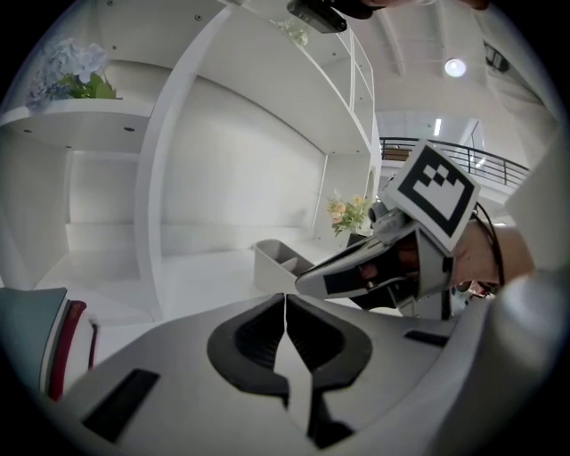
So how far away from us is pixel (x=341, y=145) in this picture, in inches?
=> Around 21.6 in.
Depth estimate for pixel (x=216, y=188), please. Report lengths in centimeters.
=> Around 37.0 cm.
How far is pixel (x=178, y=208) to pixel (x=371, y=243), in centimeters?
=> Around 42.2 cm.
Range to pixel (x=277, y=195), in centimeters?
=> Around 54.2 cm.
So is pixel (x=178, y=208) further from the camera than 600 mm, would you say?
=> Nope.
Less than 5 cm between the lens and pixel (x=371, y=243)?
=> Nope.
